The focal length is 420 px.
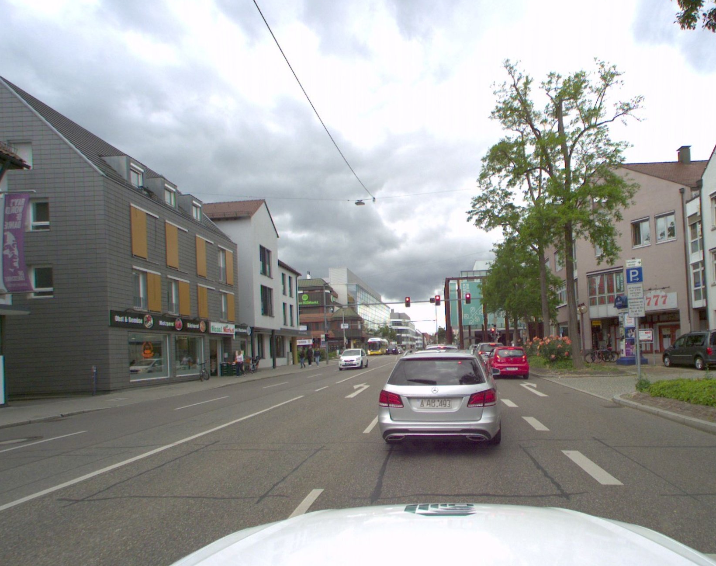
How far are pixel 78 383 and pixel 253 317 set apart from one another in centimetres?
1481

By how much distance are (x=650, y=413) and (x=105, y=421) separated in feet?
41.3

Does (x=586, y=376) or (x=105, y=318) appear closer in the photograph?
(x=586, y=376)

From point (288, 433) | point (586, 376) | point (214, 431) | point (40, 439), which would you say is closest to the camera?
point (288, 433)

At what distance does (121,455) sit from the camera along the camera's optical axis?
6.72 meters

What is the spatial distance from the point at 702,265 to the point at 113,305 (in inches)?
1362

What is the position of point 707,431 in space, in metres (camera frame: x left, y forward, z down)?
(-5.90, 5.99, 2.42)

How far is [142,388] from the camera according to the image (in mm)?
21000

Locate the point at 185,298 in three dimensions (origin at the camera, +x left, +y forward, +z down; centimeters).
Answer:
(902, 2525, 101)

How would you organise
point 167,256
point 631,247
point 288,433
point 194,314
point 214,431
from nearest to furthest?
point 288,433
point 214,431
point 167,256
point 194,314
point 631,247

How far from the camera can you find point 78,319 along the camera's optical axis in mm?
19848

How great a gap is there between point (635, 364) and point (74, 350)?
27.6 metres

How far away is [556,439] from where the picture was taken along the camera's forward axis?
595 cm

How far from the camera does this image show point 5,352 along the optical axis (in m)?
15.9

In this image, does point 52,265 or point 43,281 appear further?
point 43,281

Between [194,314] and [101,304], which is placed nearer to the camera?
[101,304]

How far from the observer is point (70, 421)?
11.9 m

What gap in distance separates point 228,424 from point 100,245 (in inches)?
564

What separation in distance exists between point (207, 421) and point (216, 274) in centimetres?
2004

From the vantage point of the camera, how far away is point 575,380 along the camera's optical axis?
1551cm

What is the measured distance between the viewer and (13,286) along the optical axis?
15.7 metres

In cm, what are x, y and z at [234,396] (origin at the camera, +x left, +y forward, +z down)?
(406, 1502, 388)

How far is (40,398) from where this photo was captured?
19.1m
